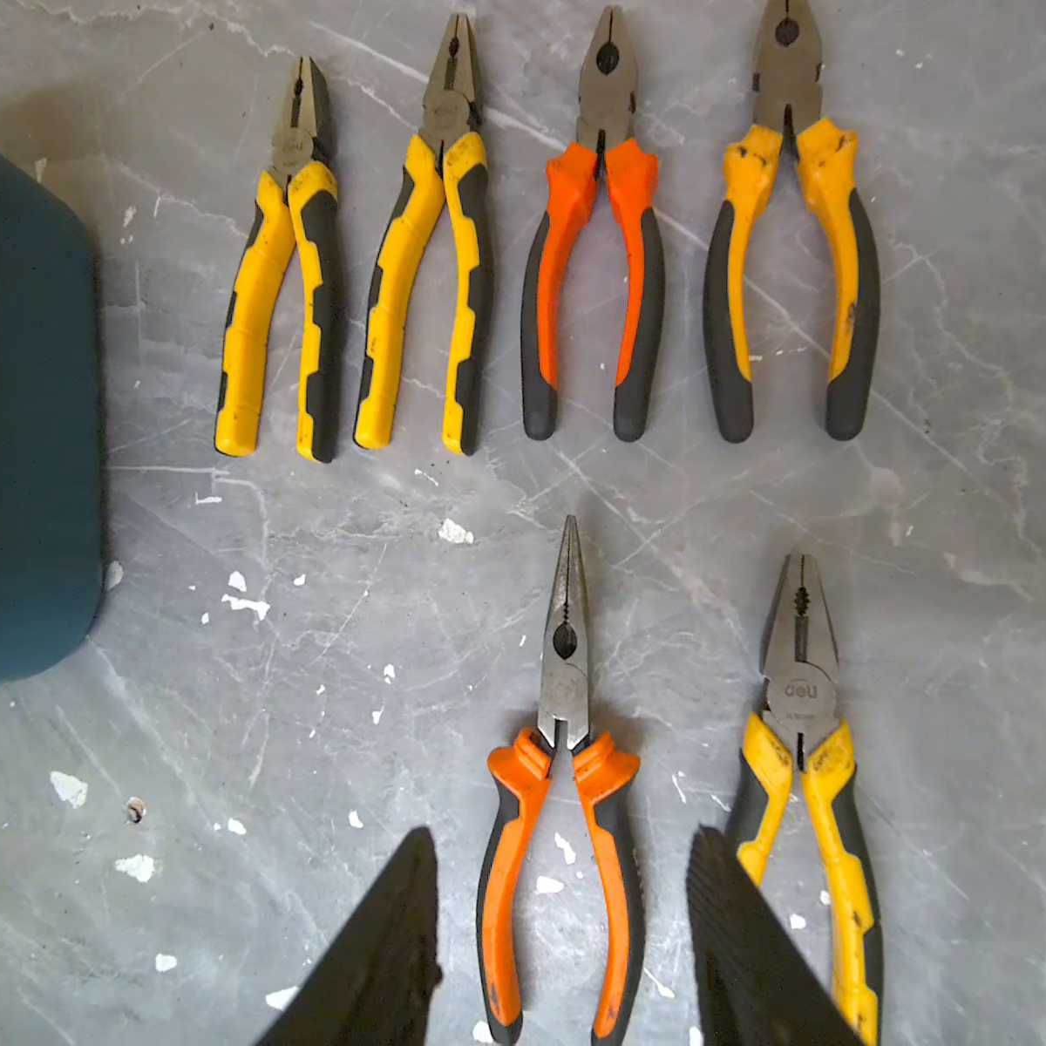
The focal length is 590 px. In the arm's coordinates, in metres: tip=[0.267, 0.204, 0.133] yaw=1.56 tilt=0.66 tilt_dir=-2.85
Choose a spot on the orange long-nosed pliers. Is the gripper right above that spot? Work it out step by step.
Orange long-nosed pliers: at (567, 689)
Spot straight below the gripper: (627, 731)
Error right in the image ~ -0.018 m
Error up in the image ~ 0.015 m
Image right, in the arm's axes = (cos(yaw), sin(yaw)) = (cos(1.56), sin(1.56)) = (0.011, 1.000)
Image up, in the arm's axes = (-sin(yaw), cos(yaw)) = (-1.000, 0.011)
Move = error right * image right + error up * image up = -0.018 * (0.011, 1.000) + 0.015 * (-1.000, 0.011) = (-0.015, -0.018) m
Target = tip + move = (0.267, 0.204) + (-0.015, -0.018) = (0.252, 0.186) m
Distance to move = sqrt((-0.015)**2 + (-0.018)**2) = 0.023 m
Lined up (within 0.02 m)? 0.023 >= 0.02, so no
